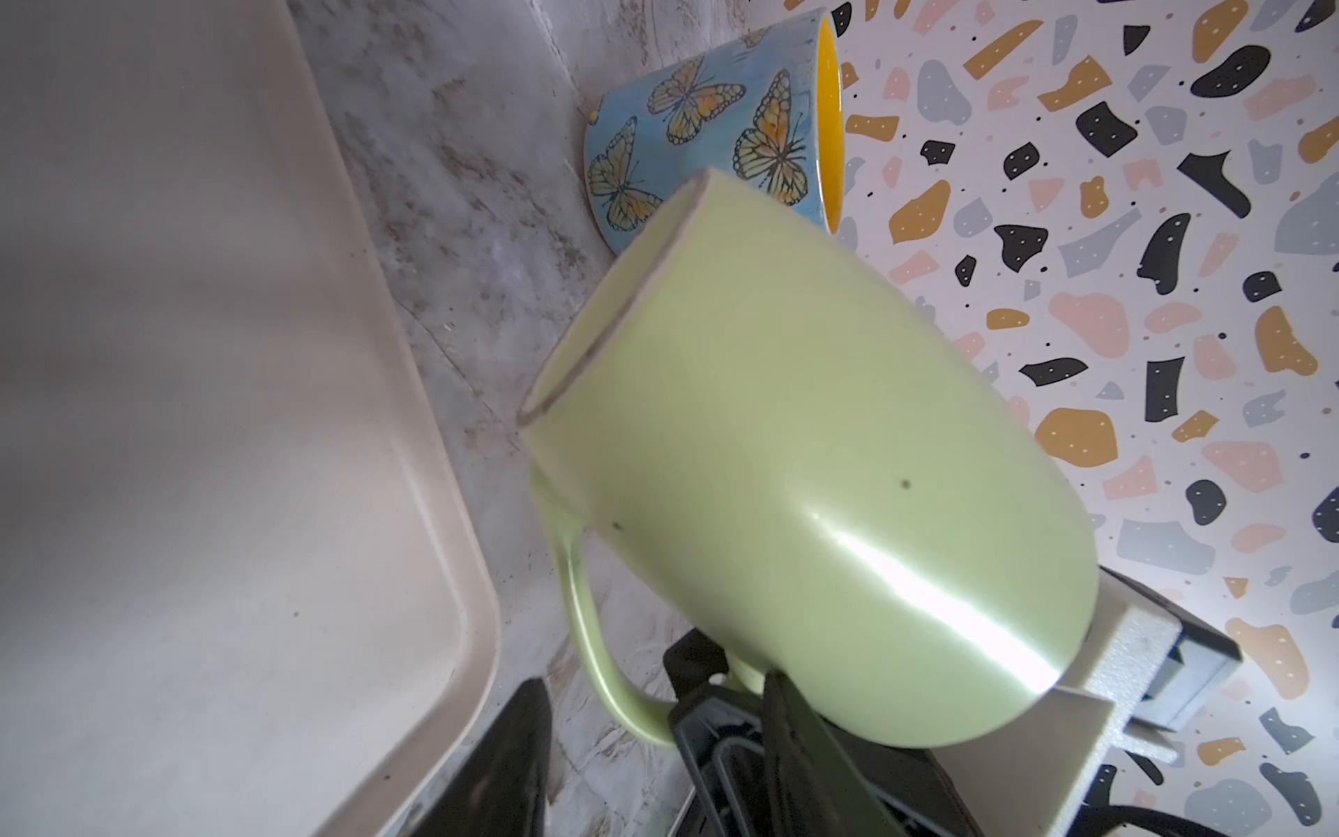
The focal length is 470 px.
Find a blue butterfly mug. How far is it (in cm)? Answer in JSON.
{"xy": [741, 111], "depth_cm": 18.8}
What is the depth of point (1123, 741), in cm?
11.9
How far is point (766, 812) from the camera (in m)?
0.129
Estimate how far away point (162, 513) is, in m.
0.104
